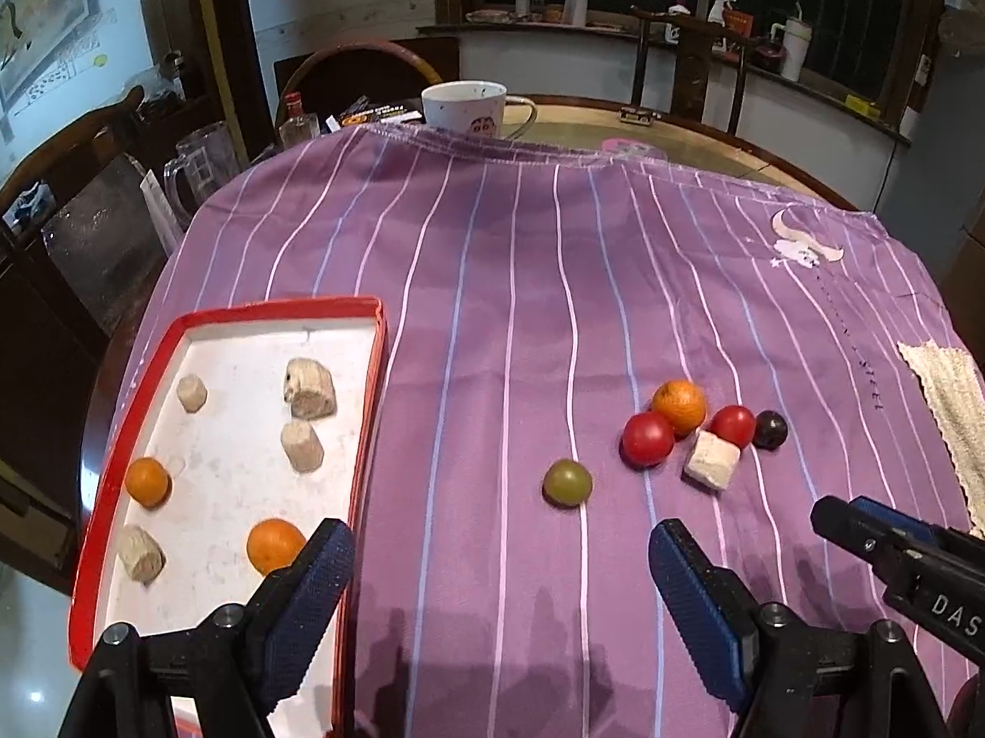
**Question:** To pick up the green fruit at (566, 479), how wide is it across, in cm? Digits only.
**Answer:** 2.7

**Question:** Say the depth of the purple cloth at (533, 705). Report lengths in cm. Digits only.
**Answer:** 18.2

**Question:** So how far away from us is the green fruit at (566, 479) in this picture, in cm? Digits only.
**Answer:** 23.6

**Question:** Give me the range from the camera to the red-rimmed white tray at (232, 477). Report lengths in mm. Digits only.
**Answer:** 250

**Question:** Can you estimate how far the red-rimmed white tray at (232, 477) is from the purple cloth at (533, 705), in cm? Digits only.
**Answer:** 23.0

